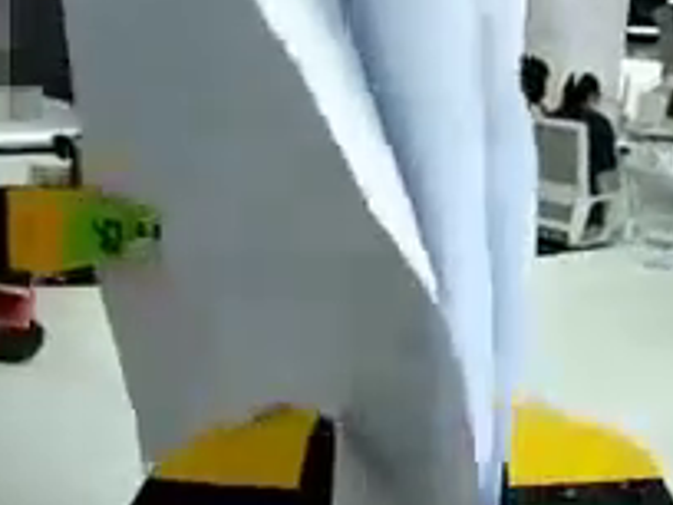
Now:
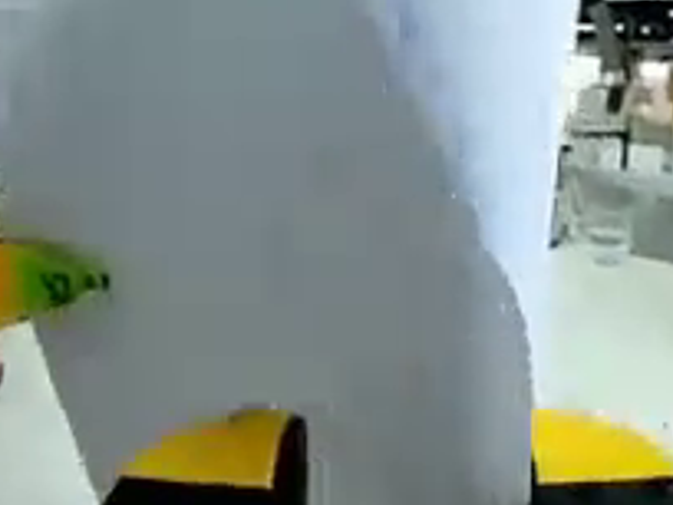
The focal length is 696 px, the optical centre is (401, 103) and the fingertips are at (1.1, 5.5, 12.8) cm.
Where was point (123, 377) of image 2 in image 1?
[176, 338]
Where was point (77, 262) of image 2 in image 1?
[129, 208]
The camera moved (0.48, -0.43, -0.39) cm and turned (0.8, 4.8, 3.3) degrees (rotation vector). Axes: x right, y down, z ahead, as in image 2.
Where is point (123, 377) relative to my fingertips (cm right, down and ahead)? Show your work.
Same point in image 1: (176, 338)
Lens distortion: too large to triangulate
Depth ≈ 18.6 cm
Right of the camera ≈ -8.4 cm
Down from the camera ≈ 8.3 cm
From the fingertips = (right, down, depth) − fingertips = (-8.4, 8.3, 18.6) − (1.1, 5.5, 12.8) = (-9.5, 2.8, 5.8) cm
Between the fingers? no
